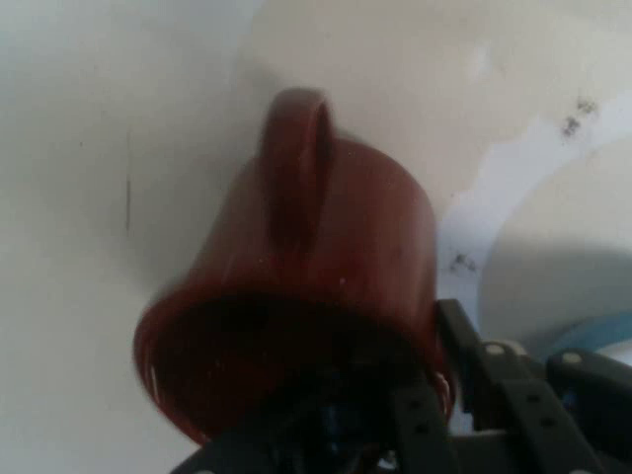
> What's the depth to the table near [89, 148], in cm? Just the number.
26.9
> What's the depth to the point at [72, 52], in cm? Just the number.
25.5
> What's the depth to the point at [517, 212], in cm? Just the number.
24.3
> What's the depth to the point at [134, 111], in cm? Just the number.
25.9
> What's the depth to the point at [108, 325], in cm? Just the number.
30.2
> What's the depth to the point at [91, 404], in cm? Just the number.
32.3
